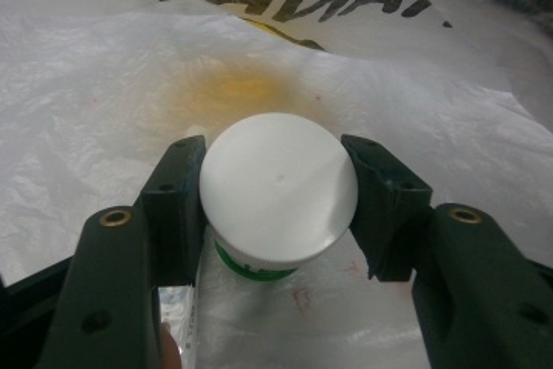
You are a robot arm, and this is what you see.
Operator: How wide is the round white cap at (278, 179) from the gripper's point of view, in cm? Tell me briefly.
Robot: The round white cap at (278, 179) is approximately 4.4 cm in width.
Operator: What is the distance between the camera and the round white cap at (278, 179), in cm? Tell me briefly.
Robot: The round white cap at (278, 179) sits 9.5 cm from the camera.
